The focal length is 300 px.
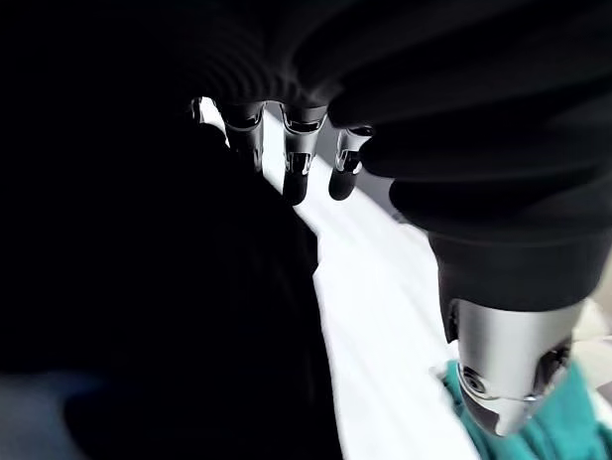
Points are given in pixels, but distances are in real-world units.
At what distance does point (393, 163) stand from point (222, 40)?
4.6cm

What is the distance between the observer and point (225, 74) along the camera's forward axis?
3.01 inches

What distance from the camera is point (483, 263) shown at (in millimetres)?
70

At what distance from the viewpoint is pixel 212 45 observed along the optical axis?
0.219ft

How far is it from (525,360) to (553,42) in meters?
0.069

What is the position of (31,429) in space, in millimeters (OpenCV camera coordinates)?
(-54, 39, 57)

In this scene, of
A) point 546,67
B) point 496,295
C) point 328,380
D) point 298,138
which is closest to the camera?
point 546,67

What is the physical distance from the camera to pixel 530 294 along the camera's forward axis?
0.068 meters

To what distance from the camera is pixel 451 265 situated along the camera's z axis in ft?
0.252

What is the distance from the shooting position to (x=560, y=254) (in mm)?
62

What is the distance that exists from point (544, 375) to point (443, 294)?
0.029 metres

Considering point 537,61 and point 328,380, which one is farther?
point 328,380

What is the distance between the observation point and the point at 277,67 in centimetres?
7.5

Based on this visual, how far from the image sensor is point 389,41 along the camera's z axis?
5.5cm

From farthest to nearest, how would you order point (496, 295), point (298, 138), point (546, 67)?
point (298, 138) → point (496, 295) → point (546, 67)

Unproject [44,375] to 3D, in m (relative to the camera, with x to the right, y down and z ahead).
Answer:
(-0.047, 0.026, 0.053)

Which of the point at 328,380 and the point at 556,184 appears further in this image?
the point at 328,380

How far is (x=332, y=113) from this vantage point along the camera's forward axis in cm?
7.8

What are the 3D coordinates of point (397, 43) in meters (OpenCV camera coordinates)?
(0.016, -0.034, 0.055)

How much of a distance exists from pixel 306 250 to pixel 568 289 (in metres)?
0.083

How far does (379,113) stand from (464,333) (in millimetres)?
61

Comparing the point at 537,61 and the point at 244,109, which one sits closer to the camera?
the point at 537,61

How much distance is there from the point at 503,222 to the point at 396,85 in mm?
35
